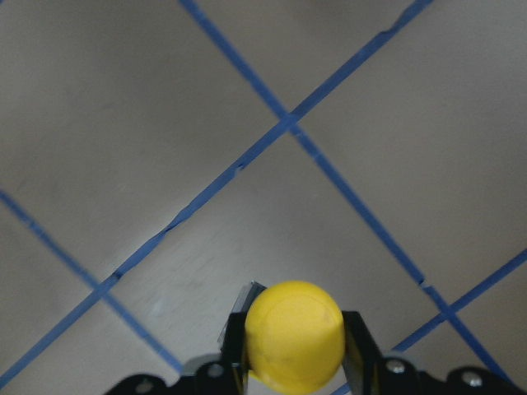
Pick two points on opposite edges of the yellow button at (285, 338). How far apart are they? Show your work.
True span: about 3.6 cm
Endpoints: (247, 338), (343, 338)
Span in pixels = 343 - 247 = 96 px
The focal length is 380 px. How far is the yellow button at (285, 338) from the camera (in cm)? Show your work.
Distance = focal length * true span / span in pixels = 380 * 3.6 / 96 = 14.2 cm
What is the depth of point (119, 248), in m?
0.364
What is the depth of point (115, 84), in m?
0.331
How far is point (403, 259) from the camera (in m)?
0.362
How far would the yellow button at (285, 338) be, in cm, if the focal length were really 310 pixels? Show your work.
Distance = focal length * true span / span in pixels = 310 * 3.6 / 96 = 11.6 cm
